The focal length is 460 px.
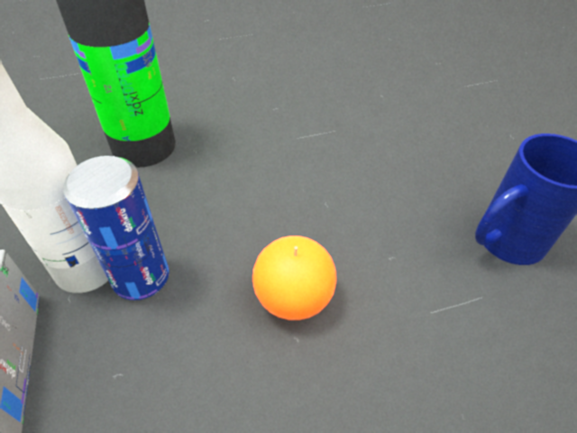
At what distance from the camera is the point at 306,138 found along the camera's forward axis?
1.875 ft

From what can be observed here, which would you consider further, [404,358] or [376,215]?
[376,215]

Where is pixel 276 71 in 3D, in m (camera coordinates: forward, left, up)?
(0.669, 0.018, 0.212)

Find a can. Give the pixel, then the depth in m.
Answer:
(118, 225), 0.337 m

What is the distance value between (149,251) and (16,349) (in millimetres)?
125

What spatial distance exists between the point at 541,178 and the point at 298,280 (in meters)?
0.216

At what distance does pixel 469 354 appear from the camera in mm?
389

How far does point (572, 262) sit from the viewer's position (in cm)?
45.4

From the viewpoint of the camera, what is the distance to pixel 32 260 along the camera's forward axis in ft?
1.460

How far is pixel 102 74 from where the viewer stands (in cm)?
44.0

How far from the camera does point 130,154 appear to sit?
0.517 metres

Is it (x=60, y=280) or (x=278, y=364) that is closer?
(x=278, y=364)

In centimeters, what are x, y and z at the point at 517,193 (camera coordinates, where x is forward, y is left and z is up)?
(38.5, -19.3, 1.9)

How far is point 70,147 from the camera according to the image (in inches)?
21.78

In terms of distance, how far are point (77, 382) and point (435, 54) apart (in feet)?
2.125

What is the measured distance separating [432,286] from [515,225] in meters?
0.093

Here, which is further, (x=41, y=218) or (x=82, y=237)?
(x=82, y=237)

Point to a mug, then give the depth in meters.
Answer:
(534,201), 0.392 meters

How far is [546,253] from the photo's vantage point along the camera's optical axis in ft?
1.489
